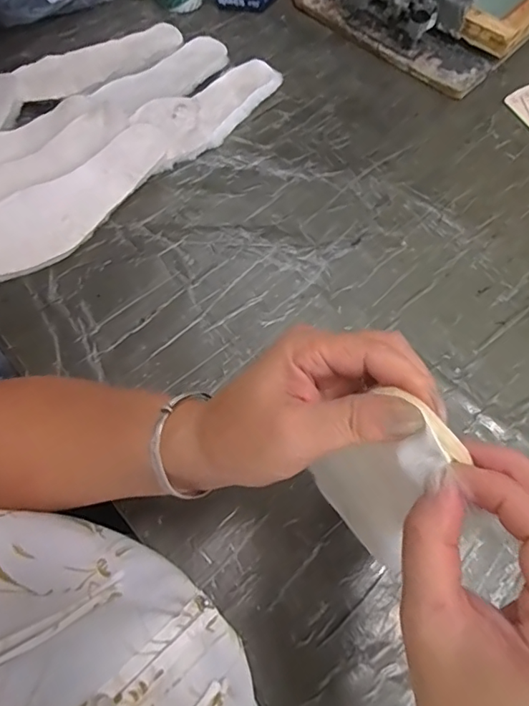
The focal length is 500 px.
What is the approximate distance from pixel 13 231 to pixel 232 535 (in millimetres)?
409

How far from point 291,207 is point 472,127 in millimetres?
294

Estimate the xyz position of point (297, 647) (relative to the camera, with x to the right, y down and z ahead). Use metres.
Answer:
(0.026, 0.230, 0.437)

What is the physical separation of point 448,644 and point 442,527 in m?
0.038

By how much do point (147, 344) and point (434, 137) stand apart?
1.558 ft

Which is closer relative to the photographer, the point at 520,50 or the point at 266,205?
the point at 266,205

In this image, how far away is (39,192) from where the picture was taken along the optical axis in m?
0.576

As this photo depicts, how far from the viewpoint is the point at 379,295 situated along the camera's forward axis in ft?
1.827

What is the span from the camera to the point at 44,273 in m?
0.559

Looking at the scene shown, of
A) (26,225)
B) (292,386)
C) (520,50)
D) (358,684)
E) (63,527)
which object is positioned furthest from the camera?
(520,50)

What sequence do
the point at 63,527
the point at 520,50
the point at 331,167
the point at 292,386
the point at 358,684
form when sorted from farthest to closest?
the point at 520,50 → the point at 331,167 → the point at 358,684 → the point at 63,527 → the point at 292,386

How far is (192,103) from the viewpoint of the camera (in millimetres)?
642

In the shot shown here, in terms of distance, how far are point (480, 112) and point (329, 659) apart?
26.65 inches

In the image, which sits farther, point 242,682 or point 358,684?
point 358,684

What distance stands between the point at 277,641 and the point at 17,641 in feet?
0.812

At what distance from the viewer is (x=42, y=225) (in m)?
0.565

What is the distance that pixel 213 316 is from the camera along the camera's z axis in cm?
54.8

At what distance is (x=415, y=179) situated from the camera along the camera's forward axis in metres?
0.616

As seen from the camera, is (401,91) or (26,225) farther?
(401,91)

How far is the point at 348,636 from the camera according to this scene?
43.9 cm

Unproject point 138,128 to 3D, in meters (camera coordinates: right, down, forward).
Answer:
(-0.164, -0.294, 0.610)

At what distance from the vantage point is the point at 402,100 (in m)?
0.676

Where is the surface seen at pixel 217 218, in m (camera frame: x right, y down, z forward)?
(-0.058, -0.170, 0.599)
